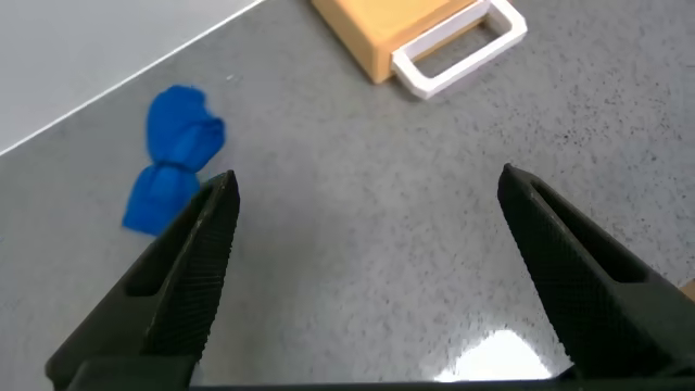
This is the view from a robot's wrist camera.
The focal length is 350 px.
What's the camera's distance to point 426,229? Measure in cm. Format: JSON
Answer: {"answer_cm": 37.2}
Tell me the distance from the viewpoint to point 552,111. Measure in cm. Format: JSON
Answer: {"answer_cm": 39.4}
What's the 3D distance point 133,91 to point 665,103? Measure in cm. Format: JSON
Answer: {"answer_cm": 63.9}
Camera distance of point 133,91? Measure in cm. Format: JSON
Answer: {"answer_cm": 46.2}
Point 343,120 vs point 353,375: is the first one farther from the camera? Format: JSON
Answer: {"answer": true}
At what distance from the camera does point 39,17 appear? Measure in cm. Format: JSON
Answer: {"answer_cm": 35.9}
